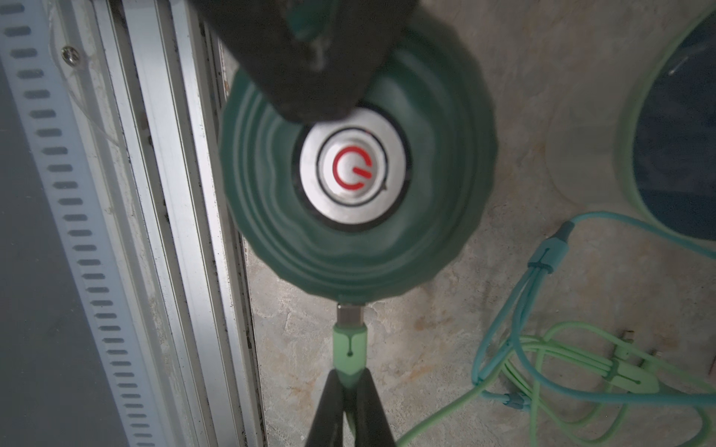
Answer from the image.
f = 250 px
### Please tell me the depth of the spot at pixel column 294, row 180 as seen from the camera.
6.3 cm or so.

### Give me the range from the camera to the spot at pixel column 483, row 319.
It's 19.4 cm away.

### the depth at the spot at pixel column 624, row 128?
Around 10.1 cm.

### In this picture, how far from the camera is the spot at pixel column 633, row 168?
Close to 10.1 cm.

### What's the camera depth reading for the spot at pixel column 138, row 303?
20.5 cm.

### I want to know how far the spot at pixel column 74, row 231 is from the camera.
That's 19.5 cm.

### I'm wondering how far the spot at pixel column 624, row 128 is from the spot at pixel column 483, row 319.
It comes to 13.7 cm.

### 37 cm — is the spot at pixel column 511, row 228 closer than that to the camera? (yes/no)
Yes

